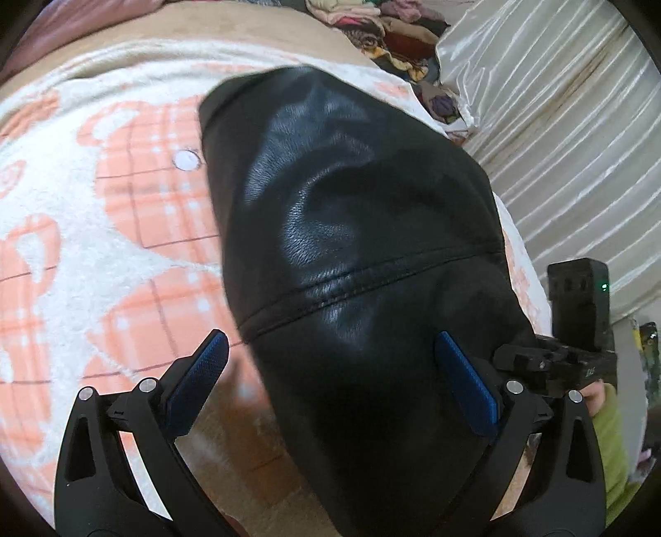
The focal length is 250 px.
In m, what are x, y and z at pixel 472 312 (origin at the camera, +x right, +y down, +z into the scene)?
(0.079, 0.026, 0.123)

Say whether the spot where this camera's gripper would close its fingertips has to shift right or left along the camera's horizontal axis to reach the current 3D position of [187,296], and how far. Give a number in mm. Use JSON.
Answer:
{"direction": "left", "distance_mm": 93}

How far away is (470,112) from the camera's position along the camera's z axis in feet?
4.146

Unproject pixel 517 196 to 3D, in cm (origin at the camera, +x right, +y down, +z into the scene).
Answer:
(115.6, -42.9, 121.5)

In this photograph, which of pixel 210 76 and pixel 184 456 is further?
pixel 210 76

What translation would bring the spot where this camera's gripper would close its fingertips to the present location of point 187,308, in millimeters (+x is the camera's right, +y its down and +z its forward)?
(-92, -7, 14)

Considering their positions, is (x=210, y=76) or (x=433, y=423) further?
(x=210, y=76)

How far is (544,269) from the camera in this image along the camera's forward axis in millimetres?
1161

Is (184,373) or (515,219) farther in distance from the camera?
(515,219)

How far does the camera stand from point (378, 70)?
1.751 feet

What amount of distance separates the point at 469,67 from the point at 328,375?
80.78 inches

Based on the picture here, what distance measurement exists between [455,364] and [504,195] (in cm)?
167.4

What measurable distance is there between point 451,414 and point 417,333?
4.6cm

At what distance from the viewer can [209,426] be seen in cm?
11.6

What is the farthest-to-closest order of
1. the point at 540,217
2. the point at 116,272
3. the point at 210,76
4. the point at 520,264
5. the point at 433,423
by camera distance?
1. the point at 540,217
2. the point at 520,264
3. the point at 210,76
4. the point at 116,272
5. the point at 433,423

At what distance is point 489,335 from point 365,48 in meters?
1.656

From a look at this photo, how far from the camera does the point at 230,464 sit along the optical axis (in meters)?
0.109

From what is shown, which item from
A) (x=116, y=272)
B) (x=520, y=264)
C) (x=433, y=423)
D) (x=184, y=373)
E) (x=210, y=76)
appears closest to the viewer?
(x=184, y=373)

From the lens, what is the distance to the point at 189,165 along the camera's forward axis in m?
0.192

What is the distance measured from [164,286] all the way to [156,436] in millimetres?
123

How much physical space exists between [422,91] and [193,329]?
1.732m

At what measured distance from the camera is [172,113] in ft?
0.679

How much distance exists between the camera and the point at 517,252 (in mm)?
385

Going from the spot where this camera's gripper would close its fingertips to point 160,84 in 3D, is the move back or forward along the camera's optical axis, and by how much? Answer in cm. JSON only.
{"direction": "forward", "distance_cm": 6.6}

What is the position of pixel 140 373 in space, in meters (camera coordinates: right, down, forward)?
(-0.113, 0.064, 0.110)

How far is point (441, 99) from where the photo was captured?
1229mm

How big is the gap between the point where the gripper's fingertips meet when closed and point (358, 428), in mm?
52
